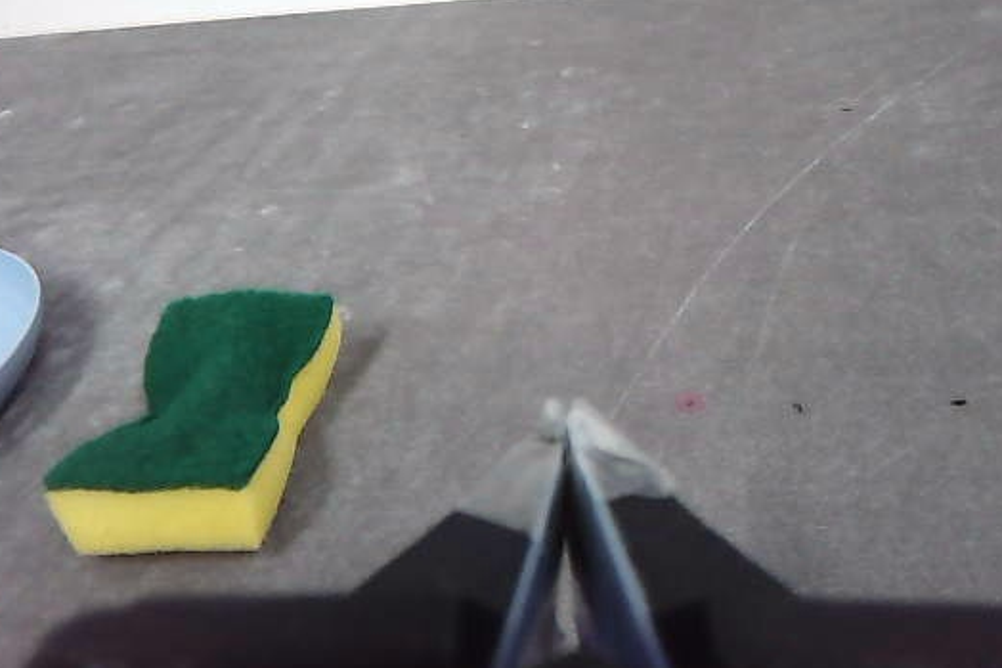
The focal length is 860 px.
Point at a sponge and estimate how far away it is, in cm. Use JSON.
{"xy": [190, 477], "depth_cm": 25.7}
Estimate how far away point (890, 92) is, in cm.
50.6
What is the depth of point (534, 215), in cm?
43.6
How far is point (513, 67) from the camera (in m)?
0.614
